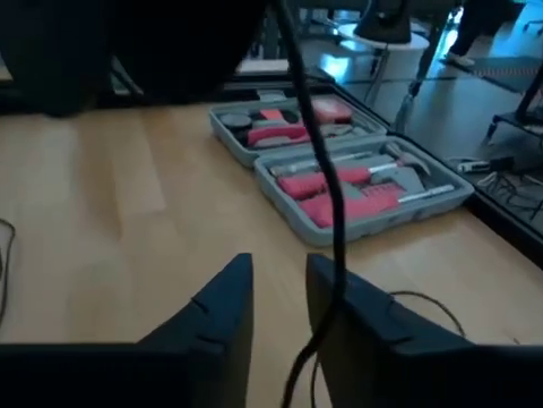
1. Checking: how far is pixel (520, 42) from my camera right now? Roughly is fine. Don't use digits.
Four hundred twenty centimetres
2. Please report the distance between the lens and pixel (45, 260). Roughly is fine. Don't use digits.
Twenty-seven centimetres
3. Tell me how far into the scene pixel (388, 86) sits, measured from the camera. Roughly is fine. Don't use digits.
Three hundred five centimetres
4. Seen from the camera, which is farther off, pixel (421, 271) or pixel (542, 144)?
Pixel (542, 144)
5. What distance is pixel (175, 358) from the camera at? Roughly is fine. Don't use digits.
Three centimetres
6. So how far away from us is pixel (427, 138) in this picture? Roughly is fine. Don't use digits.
Two hundred thirty-six centimetres
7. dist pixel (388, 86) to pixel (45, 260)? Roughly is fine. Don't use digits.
Three hundred fifteen centimetres
